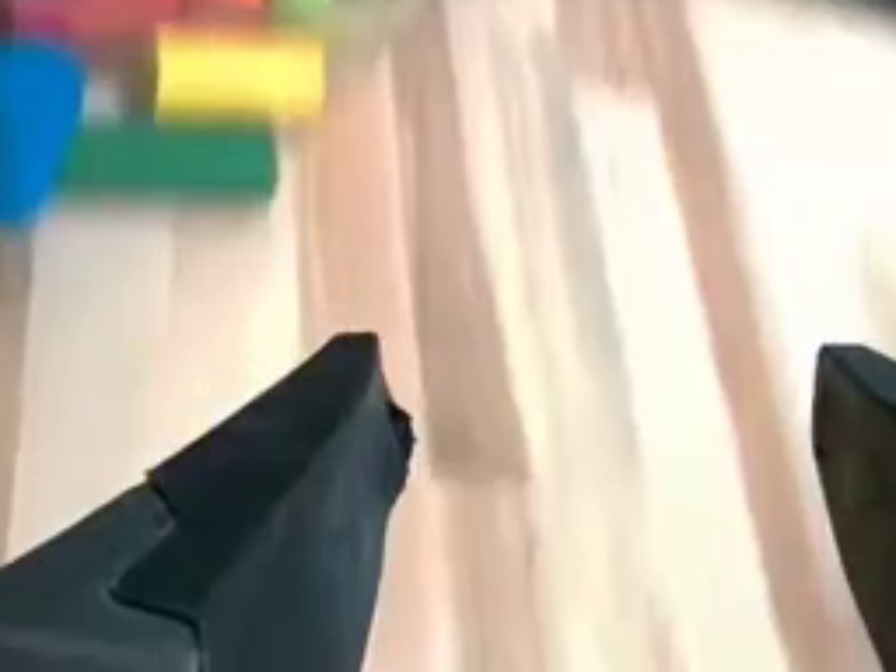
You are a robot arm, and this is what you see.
The distance from the camera to the yellow block is 399 mm.
At its longest, the yellow block measures roughly 60 mm.
For the yellow block, the width is 31 mm.
